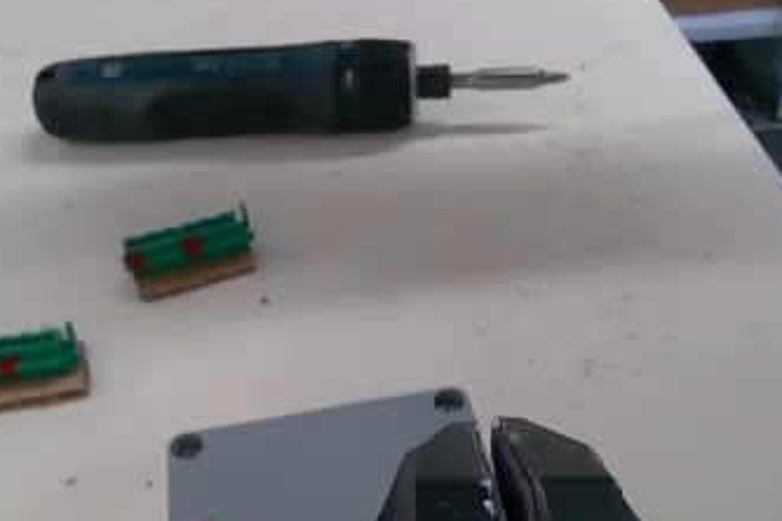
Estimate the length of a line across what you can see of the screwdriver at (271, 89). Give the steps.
Real span ≈ 23.3 cm
Edge pixels: (33, 102), (563, 75)
Span in pixels = sqrt((563 - 33)^2 + (102 - 75)^2) = 531 px
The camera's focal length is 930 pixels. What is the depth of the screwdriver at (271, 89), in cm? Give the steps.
Depth = focal length * real span / span in pixels = 930 * 23.3 / 531 = 40.8 cm
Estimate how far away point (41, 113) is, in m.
0.408
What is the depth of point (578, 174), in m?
0.388
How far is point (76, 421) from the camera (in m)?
0.297
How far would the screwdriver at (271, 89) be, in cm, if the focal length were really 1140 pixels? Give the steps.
Depth = focal length * real span / span in pixels = 1140 * 23.3 / 531 = 50.0 cm
